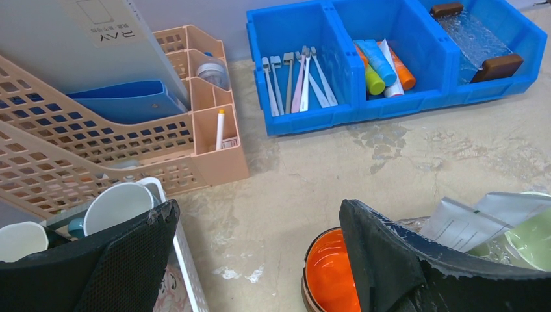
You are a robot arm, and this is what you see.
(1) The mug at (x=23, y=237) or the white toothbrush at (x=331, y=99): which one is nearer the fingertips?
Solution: The mug
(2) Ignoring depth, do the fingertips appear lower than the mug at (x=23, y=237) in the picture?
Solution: No
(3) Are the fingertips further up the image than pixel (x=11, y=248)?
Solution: Yes
